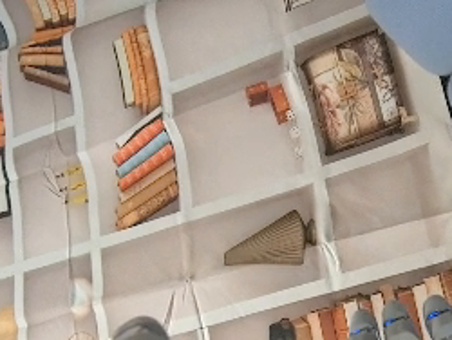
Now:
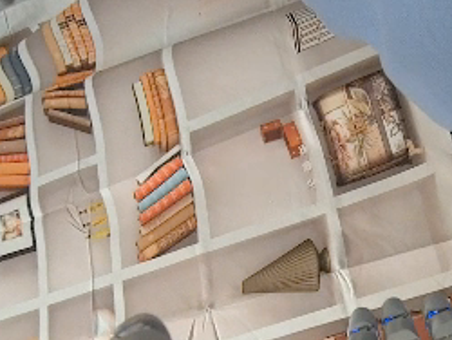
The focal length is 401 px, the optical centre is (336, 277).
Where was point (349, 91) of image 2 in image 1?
[340, 52]
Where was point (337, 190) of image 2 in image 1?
[325, 159]
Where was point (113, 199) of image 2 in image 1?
[91, 163]
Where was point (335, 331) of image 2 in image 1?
[319, 306]
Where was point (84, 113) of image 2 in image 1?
[62, 71]
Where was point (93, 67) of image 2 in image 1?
[72, 23]
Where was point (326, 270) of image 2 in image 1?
[311, 242]
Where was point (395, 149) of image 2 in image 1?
[387, 116]
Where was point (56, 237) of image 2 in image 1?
[32, 202]
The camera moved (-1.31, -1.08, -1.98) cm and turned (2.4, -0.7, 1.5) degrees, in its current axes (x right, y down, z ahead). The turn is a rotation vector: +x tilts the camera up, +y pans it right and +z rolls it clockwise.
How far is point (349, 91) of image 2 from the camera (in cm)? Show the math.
In image 1: (340, 52)
Lens distortion: small, but non-square pixels can throw off triangulation
Depth by eye ≈ 57.8 cm
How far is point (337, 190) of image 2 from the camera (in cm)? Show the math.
In image 1: (325, 159)
Lens distortion: small, but non-square pixels can throw off triangulation
Depth by eye ≈ 58.7 cm
